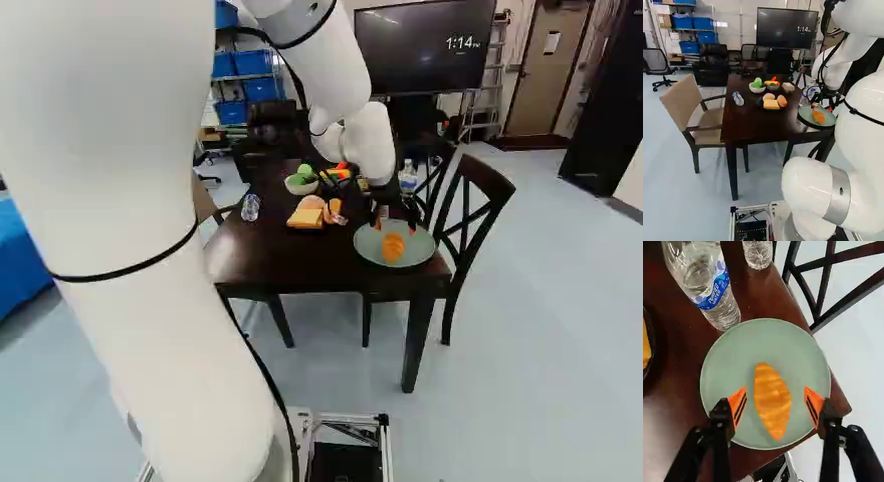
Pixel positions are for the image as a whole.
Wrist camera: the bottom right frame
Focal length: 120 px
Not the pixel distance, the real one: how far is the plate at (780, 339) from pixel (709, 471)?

About 30 cm.

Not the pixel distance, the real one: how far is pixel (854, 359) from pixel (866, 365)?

About 12 cm.

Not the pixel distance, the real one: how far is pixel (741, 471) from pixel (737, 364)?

About 21 cm.

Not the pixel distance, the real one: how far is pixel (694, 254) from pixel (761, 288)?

About 18 cm.

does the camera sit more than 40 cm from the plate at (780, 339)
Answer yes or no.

No.

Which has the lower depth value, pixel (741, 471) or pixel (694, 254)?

Pixel (694, 254).

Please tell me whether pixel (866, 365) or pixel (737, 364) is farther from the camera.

Pixel (866, 365).

